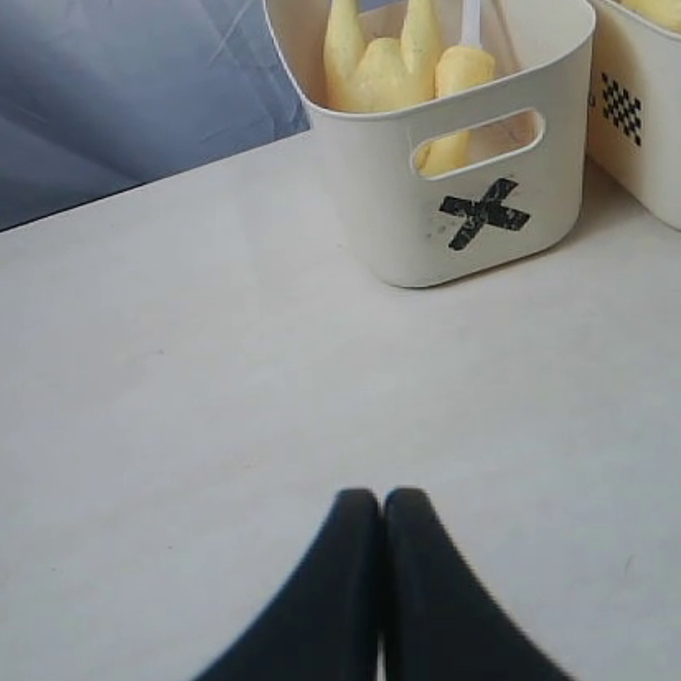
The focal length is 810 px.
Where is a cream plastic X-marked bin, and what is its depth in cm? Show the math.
Location: (419, 230)
Edge pixels: (312, 128), (584, 128)
Apparent span = 584 − 312 = 272 px
Actual span ≈ 16.1 cm
Depth = focal length × actual span ÷ apparent span = 810 × 16.1 ÷ 272 = 47.9 cm
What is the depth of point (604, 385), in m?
0.463
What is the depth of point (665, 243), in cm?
53.3
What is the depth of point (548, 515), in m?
0.413
